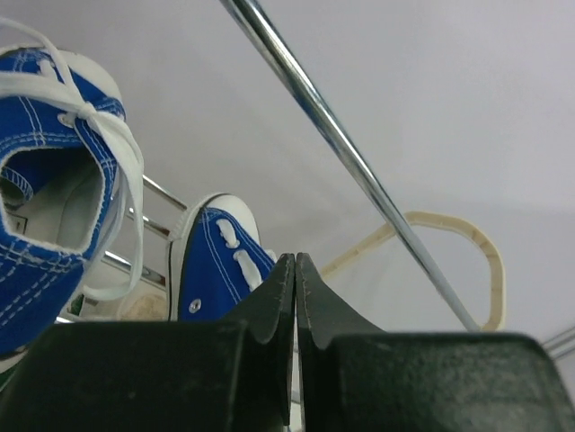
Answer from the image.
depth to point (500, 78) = 44.1 centimetres
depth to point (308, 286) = 10.2 centimetres
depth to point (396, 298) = 62.1 centimetres
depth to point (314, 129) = 44.0 centimetres
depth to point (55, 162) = 17.7 centimetres
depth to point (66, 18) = 34.3 centimetres
